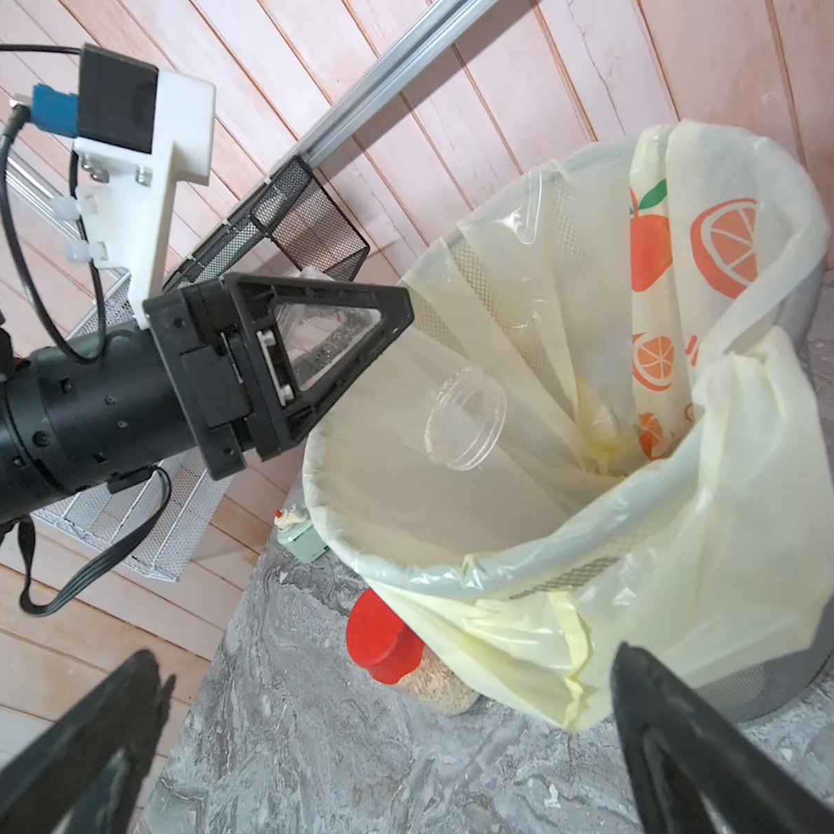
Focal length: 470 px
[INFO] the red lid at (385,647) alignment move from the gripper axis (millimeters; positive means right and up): -8, -232
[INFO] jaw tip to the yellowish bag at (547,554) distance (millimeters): 75
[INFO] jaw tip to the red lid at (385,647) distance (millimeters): 300
